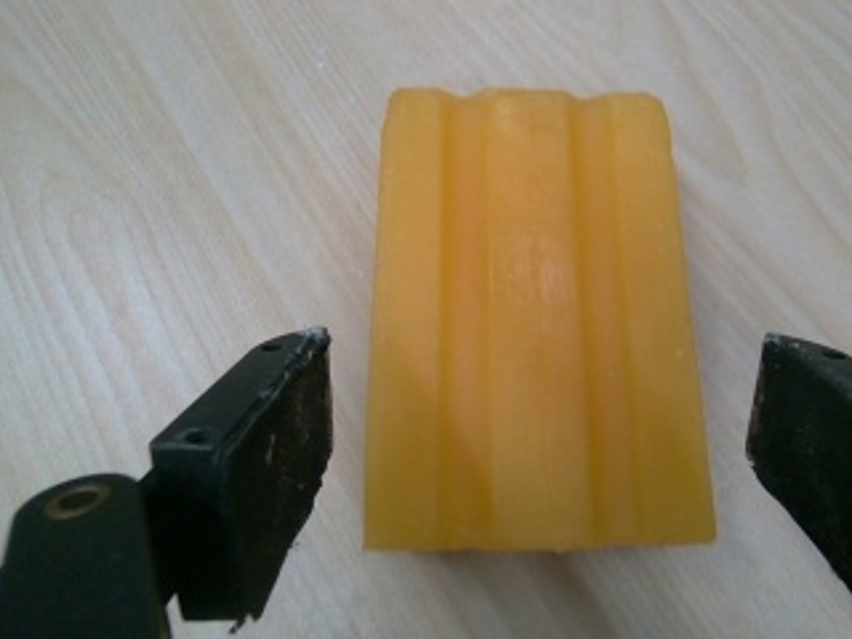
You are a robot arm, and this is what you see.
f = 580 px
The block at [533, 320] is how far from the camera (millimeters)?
approx. 129 mm
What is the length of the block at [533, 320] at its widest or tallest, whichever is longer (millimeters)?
approx. 107 mm
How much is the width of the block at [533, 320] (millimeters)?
approx. 71 mm
